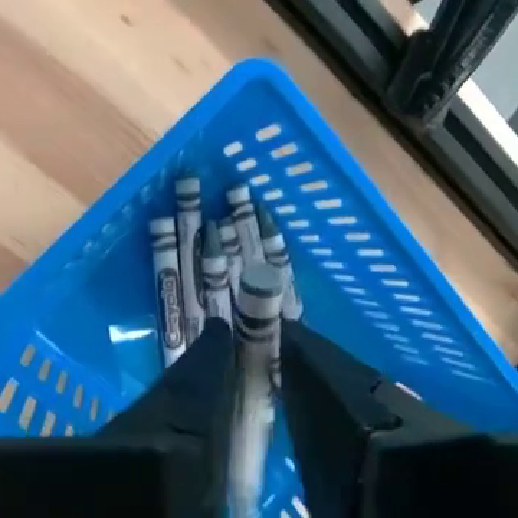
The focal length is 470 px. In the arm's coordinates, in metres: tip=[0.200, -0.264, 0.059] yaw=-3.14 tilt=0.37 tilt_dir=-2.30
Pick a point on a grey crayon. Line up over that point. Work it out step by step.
Grey crayon: at (253, 338)
Going straight down, the gripper lands at: (212, 299)
Offset right in the image ≈ -0.007 m (measured in the arm's xy plane; from this camera angle, the point appears right of the landing spot)
Offset up in the image ≈ 0.003 m
Image right, in the arm's axes = (cos(yaw), sin(yaw)) = (cos(-3.14), sin(-3.14)) = (-1.000, -0.002)
Image up, in the arm's axes = (-sin(yaw), cos(yaw)) = (0.002, -1.000)
Move = offset right * image right + offset up * image up = -0.007 * (-1.000, -0.002) + 0.003 * (0.002, -1.000) = (0.007, -0.003) m
Target = tip + move = (0.200, -0.264) + (0.007, -0.003) = (0.207, -0.267) m
Distance to move = sqrt(0.007^2 + (-0.003)^2) = 0.008 m
Lined up before the move (within 0.02 m)? 0.008 < 0.02, so yes
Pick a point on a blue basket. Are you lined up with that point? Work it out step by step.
Blue basket: at (369, 259)
Going straight down, the gripper lands at: (212, 299)
Offset right in the image ≈ 0.048 m
Offset up in the image ≈ 0.014 m
Image right, in the arm's axes = (cos(yaw), sin(yaw)) = (cos(-3.14), sin(-3.14)) = (-1.000, -0.002)
Image up, in the arm's axes = (-sin(yaw), cos(yaw)) = (0.002, -1.000)
Move = offset right * image right + offset up * image up = 0.048 * (-1.000, -0.002) + 0.014 * (0.002, -1.000) = (-0.048, -0.014) m
Target = tip + move = (0.200, -0.264) + (-0.048, -0.014) = (0.152, -0.278) m
Distance to move = sqrt((-0.048)^2 + (-0.014)^2) = 0.050 m
Lined up (within 0.02 m)? 0.050 >= 0.02, so no
